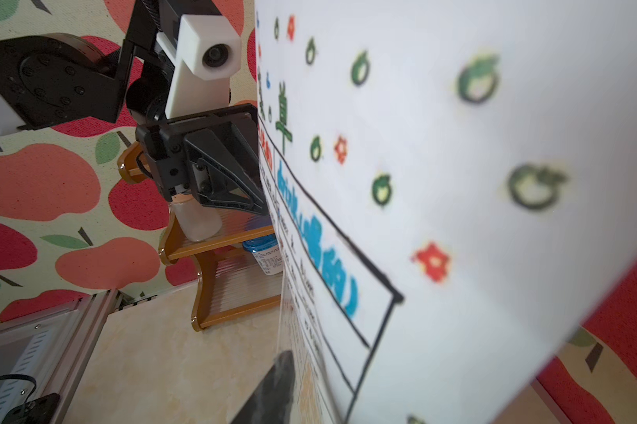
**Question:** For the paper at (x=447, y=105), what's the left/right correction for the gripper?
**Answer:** right: 14 millimeters

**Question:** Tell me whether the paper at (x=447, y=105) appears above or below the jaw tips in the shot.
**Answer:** above

